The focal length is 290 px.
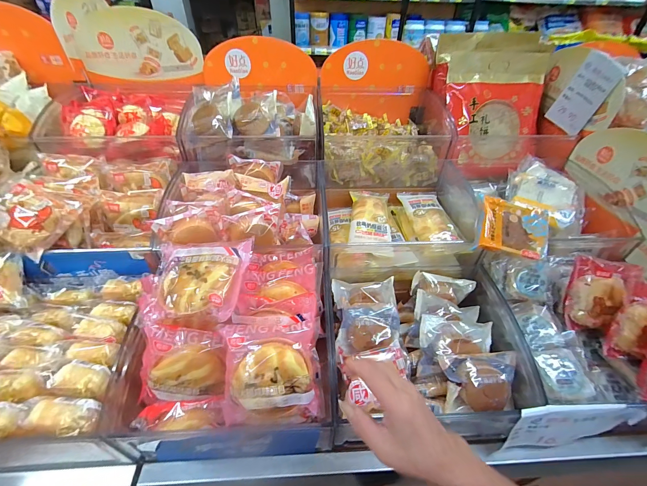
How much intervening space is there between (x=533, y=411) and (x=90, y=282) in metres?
0.720

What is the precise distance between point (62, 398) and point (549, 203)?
0.863 m

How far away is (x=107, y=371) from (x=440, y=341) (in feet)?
1.655

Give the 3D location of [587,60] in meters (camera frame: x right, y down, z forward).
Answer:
(0.563, -0.388, 0.622)

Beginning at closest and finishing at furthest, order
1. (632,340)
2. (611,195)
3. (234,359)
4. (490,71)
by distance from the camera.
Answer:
(234,359), (632,340), (611,195), (490,71)

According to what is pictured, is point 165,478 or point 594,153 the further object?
point 594,153

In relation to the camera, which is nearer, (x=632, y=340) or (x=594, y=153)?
(x=632, y=340)

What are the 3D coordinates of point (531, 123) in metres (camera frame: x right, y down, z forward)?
(0.516, -0.295, 0.722)

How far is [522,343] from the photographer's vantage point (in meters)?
0.456

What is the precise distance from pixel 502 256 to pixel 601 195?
292 millimetres

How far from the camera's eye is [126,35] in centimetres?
69.0

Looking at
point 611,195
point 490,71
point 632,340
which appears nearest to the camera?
point 632,340

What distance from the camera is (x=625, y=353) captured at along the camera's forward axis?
0.448m

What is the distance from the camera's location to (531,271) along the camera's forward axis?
50.8 cm

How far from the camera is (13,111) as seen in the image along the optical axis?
59.1 centimetres

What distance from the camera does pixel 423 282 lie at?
0.544 meters

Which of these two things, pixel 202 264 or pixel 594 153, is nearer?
pixel 202 264

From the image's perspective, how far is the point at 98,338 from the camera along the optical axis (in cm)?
44.9

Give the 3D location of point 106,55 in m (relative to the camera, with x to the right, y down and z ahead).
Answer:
(-0.534, -0.460, 0.715)

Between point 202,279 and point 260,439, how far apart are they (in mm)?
245

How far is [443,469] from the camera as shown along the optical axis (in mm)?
265

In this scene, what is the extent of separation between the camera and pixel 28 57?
707 millimetres

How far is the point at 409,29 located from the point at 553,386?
2.232m
